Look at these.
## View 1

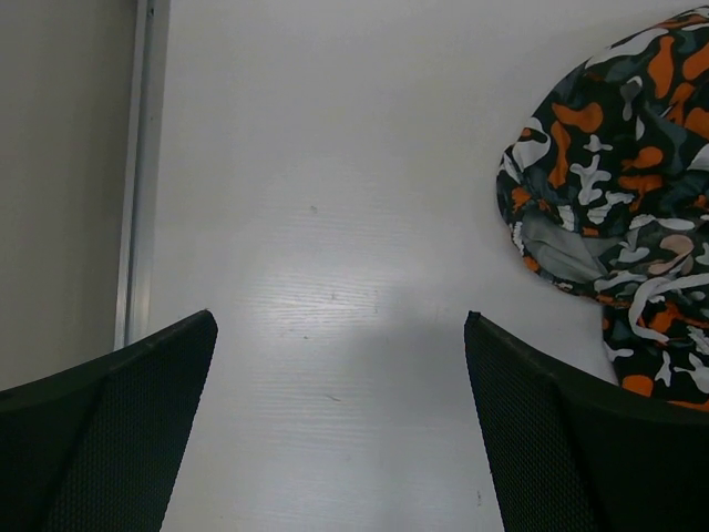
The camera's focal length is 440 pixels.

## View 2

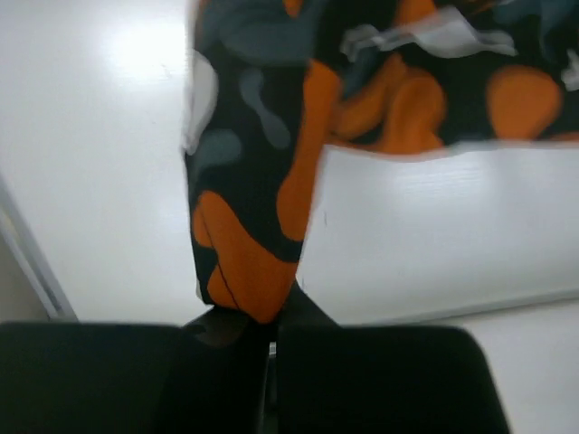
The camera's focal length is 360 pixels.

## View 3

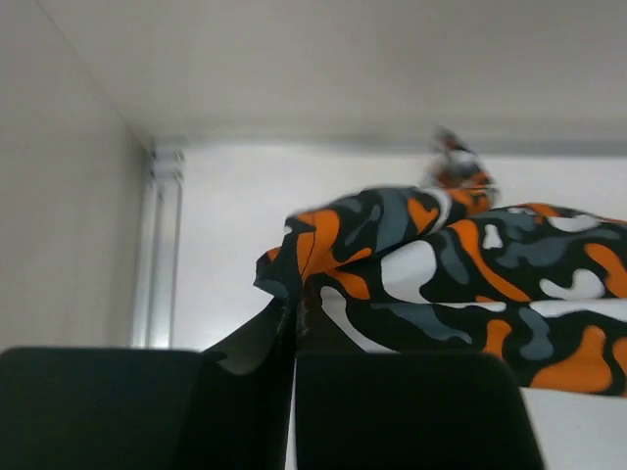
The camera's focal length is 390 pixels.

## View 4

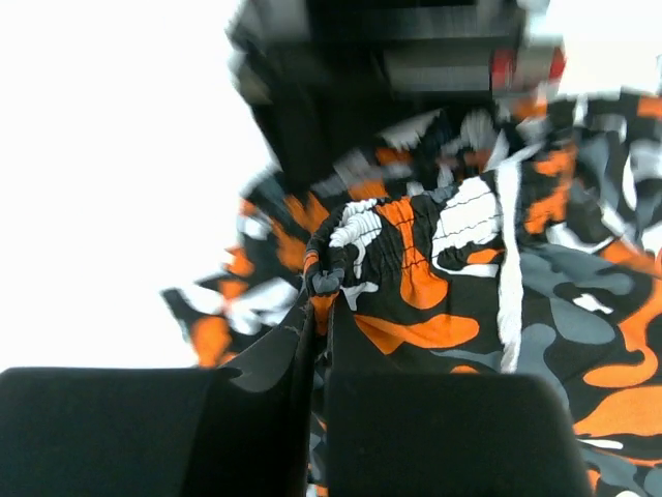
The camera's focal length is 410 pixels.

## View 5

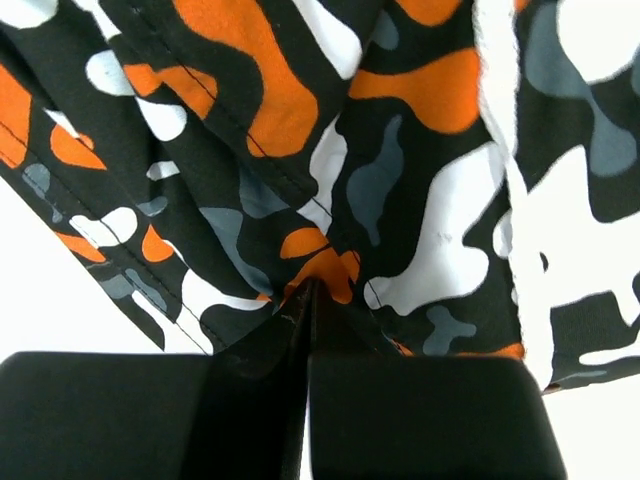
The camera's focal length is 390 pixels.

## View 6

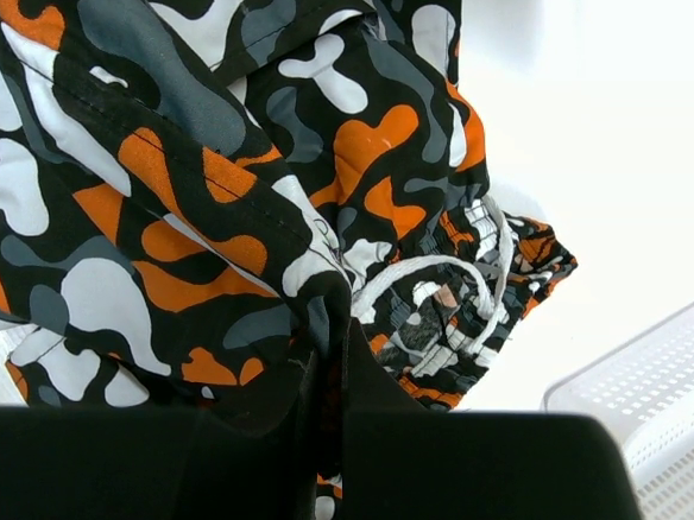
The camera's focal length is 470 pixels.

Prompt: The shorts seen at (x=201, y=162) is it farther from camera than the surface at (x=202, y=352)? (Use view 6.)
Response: no

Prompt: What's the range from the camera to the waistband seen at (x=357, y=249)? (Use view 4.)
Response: about 14.6 cm

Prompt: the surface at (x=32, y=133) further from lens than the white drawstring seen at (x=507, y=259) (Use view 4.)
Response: yes

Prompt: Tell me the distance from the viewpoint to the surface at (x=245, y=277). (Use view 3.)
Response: about 51.2 cm

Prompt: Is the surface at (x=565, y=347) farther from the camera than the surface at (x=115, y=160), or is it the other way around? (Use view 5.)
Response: the surface at (x=565, y=347)

